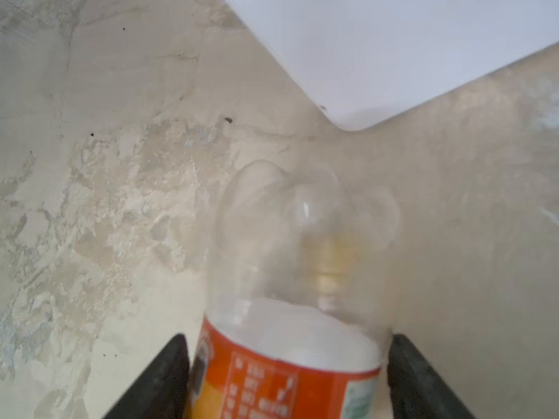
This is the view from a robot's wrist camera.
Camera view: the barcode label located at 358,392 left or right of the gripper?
right

